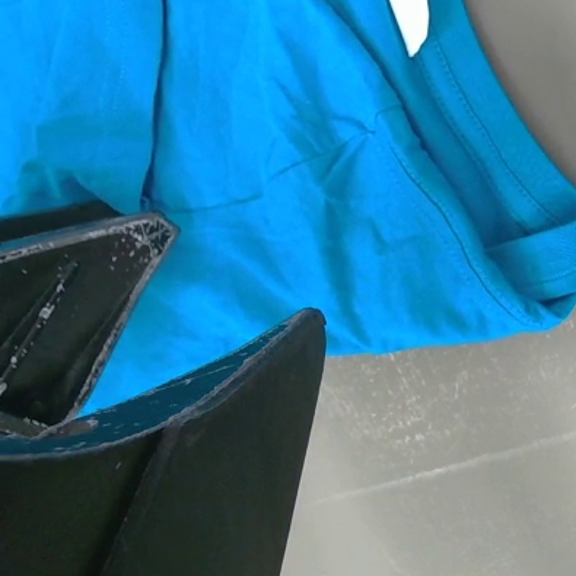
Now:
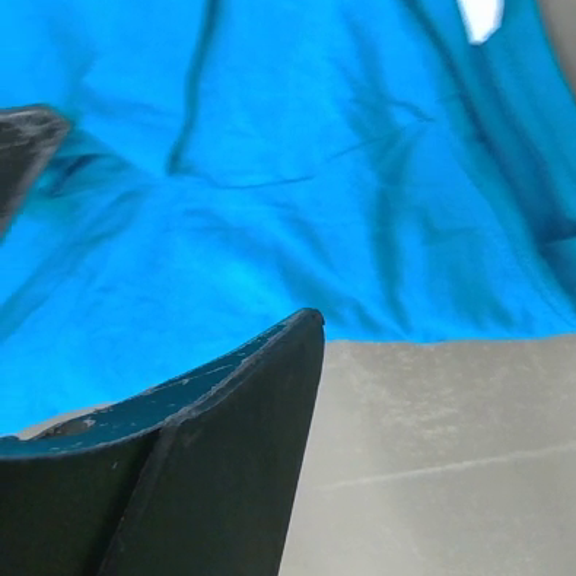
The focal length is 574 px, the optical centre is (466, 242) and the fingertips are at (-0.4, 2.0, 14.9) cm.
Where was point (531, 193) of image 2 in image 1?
[476, 197]
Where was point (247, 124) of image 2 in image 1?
[194, 147]
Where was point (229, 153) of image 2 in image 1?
[179, 177]
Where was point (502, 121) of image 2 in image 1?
[442, 129]
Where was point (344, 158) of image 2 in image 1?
[290, 174]
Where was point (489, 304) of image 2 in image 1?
[443, 309]
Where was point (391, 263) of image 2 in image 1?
[344, 276]
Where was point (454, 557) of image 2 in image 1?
[431, 566]
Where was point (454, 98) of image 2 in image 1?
[394, 109]
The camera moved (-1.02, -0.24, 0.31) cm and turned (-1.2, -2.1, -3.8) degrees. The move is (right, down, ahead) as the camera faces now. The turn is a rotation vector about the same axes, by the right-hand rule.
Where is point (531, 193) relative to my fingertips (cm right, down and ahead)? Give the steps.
Match in image 1: (476, 197)
Lens distortion: small
Without the rotation = (476, 197) rotated by (1.2, 2.1, 3.8) degrees = (500, 186)
Shift in x = 500 - 531 = -31 px
Pixels from centre = 500 - 466 = 34 px
Depth = (focal length * move right - pixels from centre * move ahead) / shift = (574 * (-1.02) - 34 * 0.31) / (-31) = (-585.48 - 10.54) / (-31) = -596.02 / (-31) = 19.2 cm
Right of the camera = (x - centre x) * depth / focal length = (531 - 466) * 19.2 / 574 = 2.2 cm
Down from the camera = (y - centre y) * depth / focal length = (193 - 242) * 19.2 / 574 = -1.6 cm
From the fingertips = (right, down, depth) - fingertips = (2.2, -1.6, 19.2) - (-0.4, 2.0, 14.9) = (2.6, -3.6, 4.3) cm
Between the fingers? no
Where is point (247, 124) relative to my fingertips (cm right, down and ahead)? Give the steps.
Match in image 1: (194, 147)
Lens distortion: small
Without the rotation = (194, 147) rotated by (1.2, 2.1, 3.8) degrees = (225, 119)
Shift in x = 225 - 247 = -22 px
Pixels from centre = 225 - 466 = -241 px
Depth = (focal length * move right - pixels from centre * move ahead) / shift = (574 * (-1.02) - (-241) * 0.31) / (-22) = (-585.48 - (-74.71)) / (-22) = -510.77 / (-22) = 23.2 cm
Right of the camera = (x - centre x) * depth / focal length = (247 - 466) * 23.2 / 574 = -8.9 cm
Down from the camera = (y - centre y) * depth / focal length = (124 - 242) * 23.2 / 574 = -4.8 cm
From the fingertips = (right, down, depth) - fingertips = (-8.9, -4.8, 23.2) - (-0.4, 2.0, 14.9) = (-8.5, -6.8, 8.3) cm
Between the fingers? no
